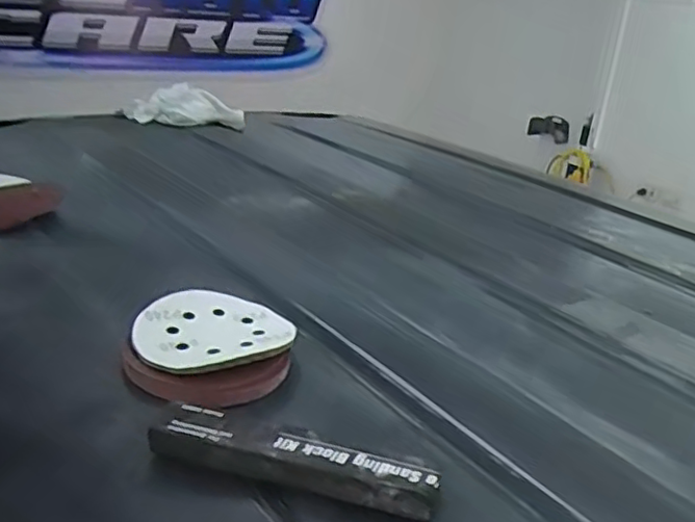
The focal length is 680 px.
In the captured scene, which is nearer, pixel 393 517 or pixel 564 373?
pixel 393 517

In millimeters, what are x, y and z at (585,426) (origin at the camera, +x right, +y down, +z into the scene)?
(167, 117, 472)

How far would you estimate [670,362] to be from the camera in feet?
1.886

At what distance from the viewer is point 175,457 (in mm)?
407

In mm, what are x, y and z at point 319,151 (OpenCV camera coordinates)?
(-59, -235, 1448)

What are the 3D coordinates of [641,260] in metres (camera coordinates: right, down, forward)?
(0.357, -0.001, 0.816)

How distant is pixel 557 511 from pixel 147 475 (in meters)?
0.248

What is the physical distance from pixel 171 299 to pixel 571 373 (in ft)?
1.083

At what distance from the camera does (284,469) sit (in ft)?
1.281

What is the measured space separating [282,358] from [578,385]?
233mm

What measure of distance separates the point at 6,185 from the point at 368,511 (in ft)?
2.090

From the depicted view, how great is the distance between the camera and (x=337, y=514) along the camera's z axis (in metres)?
0.383

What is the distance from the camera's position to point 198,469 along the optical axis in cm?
39.9

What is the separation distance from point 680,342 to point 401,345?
0.878 ft

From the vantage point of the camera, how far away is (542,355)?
575 mm

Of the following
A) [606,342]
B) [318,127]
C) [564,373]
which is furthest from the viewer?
[318,127]

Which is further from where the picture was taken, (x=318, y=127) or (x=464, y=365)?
(x=318, y=127)

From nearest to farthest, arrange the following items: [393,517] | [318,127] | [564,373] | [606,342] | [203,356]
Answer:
[393,517]
[203,356]
[564,373]
[606,342]
[318,127]

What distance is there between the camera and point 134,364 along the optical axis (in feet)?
1.577

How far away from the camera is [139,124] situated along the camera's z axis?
49.53 inches

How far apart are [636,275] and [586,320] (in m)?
0.171

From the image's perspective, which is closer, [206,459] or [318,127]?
[206,459]

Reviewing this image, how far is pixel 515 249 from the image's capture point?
829 mm
